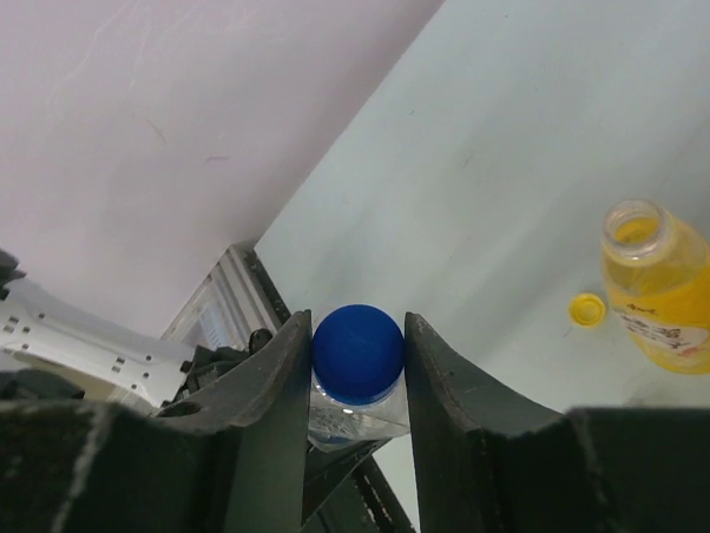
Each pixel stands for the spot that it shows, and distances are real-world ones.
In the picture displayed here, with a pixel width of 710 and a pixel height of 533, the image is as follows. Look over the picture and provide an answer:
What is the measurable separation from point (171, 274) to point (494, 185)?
573 millimetres

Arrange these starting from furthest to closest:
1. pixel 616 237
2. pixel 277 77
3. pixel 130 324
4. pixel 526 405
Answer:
pixel 130 324 → pixel 277 77 → pixel 616 237 → pixel 526 405

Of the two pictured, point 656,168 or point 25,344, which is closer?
point 656,168

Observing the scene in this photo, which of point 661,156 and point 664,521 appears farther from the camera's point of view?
point 661,156

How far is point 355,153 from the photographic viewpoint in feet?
2.284

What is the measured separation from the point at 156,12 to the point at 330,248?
14.70 inches

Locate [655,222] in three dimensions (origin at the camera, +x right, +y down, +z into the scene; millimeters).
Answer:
(131, -19, 198)

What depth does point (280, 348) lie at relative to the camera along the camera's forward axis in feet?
0.358

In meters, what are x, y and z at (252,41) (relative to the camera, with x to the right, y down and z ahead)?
(-0.144, -0.318, 0.652)

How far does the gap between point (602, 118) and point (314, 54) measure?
429 mm

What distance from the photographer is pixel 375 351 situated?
13.9cm

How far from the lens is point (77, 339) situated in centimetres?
46.6

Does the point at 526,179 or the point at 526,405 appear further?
the point at 526,179

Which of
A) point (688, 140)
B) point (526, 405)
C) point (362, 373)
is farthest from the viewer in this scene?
point (688, 140)

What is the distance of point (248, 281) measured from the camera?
2.489ft

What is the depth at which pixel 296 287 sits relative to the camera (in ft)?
2.232

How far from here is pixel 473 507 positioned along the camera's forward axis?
0.062 metres

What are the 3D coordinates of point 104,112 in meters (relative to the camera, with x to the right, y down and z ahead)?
(-0.337, -0.207, 0.621)

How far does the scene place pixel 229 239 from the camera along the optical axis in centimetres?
82.5

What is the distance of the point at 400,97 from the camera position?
0.675m

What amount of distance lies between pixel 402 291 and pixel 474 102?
25.8 cm

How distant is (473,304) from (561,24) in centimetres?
35.0

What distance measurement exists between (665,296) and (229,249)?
71.8 cm
